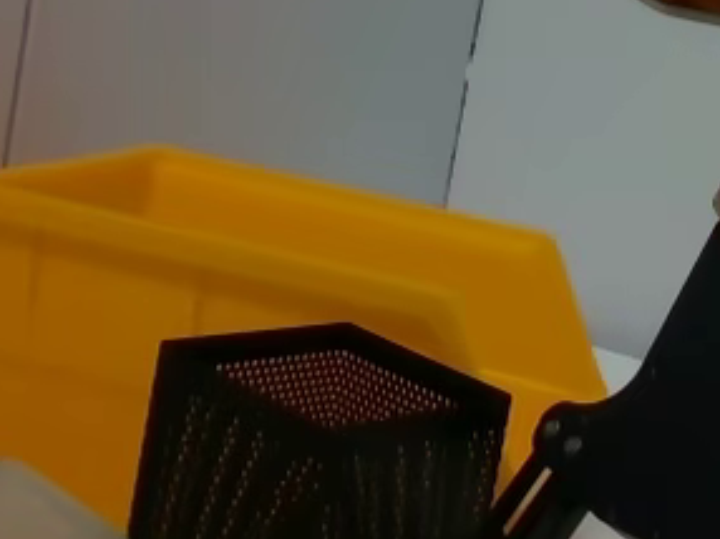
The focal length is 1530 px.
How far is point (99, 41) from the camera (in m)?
0.659
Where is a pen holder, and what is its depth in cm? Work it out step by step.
Location: (308, 502)
Edge pixels: (132, 512), (487, 512)
Apparent size = 487 - 132 = 355 px
Physical size ≈ 9.6 cm
Depth = focal length × physical size / apparent size = 1530 × 9.6 / 355 = 41.4 cm
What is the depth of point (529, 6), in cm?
97.7
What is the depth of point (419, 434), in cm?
40.2
